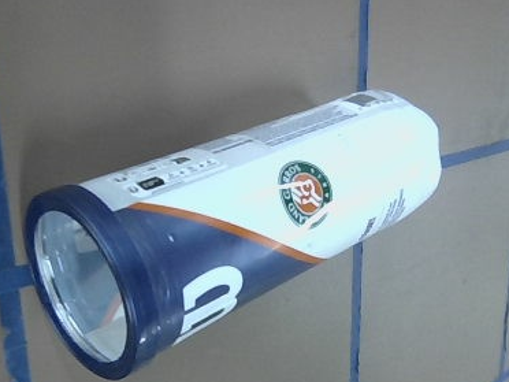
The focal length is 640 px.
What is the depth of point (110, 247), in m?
0.215
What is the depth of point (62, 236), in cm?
25.2
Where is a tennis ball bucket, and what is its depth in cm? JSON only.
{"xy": [144, 252], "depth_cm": 21.9}
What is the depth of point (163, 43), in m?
0.293
